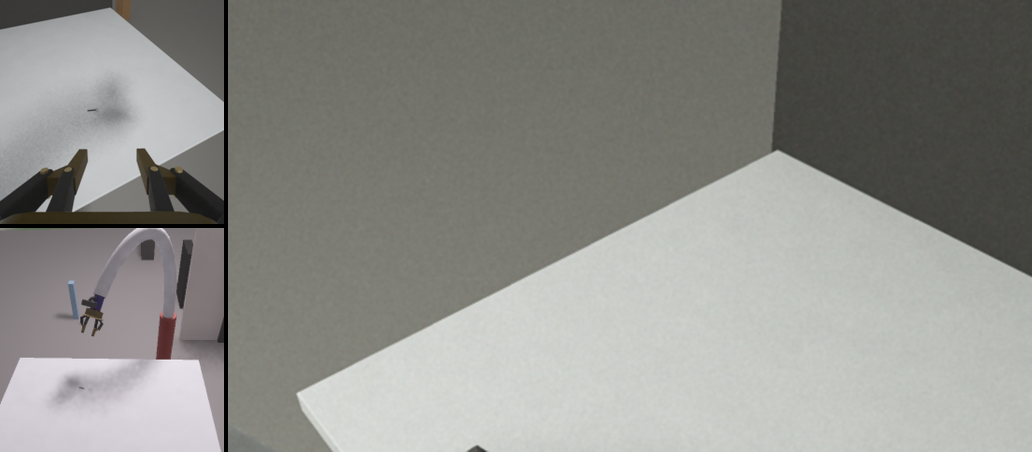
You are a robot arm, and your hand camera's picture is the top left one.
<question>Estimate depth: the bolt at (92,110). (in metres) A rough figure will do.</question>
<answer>Roughly 0.33 metres from the viewpoint.</answer>
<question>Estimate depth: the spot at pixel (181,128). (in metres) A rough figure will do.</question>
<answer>Roughly 0.31 metres from the viewpoint.</answer>
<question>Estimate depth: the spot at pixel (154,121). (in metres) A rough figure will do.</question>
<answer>Roughly 0.32 metres from the viewpoint.</answer>
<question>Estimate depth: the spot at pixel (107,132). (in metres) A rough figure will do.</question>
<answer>Roughly 0.30 metres from the viewpoint.</answer>
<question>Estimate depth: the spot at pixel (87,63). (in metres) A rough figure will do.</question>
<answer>Roughly 0.45 metres from the viewpoint.</answer>
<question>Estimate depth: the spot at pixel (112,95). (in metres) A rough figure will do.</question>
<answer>Roughly 0.37 metres from the viewpoint.</answer>
